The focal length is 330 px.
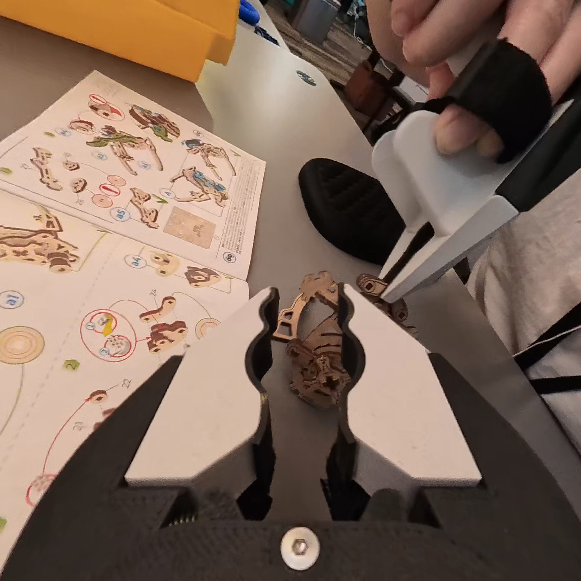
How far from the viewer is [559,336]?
28.9 centimetres

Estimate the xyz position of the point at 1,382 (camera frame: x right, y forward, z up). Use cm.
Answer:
(-10.1, 12.1, -3.3)

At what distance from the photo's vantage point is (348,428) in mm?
70

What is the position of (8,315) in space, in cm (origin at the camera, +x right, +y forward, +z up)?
(-10.6, 13.3, -1.1)

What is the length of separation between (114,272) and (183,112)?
20.1 cm

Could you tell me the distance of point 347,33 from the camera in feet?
15.299

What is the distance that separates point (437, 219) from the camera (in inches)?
5.56

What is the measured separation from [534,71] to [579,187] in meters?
0.265

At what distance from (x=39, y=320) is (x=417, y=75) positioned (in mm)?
274

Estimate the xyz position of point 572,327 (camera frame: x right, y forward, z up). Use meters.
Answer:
(0.258, 0.282, -0.034)

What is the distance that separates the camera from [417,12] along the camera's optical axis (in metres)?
0.139

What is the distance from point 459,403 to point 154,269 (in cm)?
15.3

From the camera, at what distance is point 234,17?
0.307 metres

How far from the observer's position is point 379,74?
2.820 meters

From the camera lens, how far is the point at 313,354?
0.164 metres

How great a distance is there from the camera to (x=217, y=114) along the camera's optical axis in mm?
332

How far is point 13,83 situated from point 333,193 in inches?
9.02

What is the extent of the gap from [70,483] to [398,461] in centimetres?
6.4
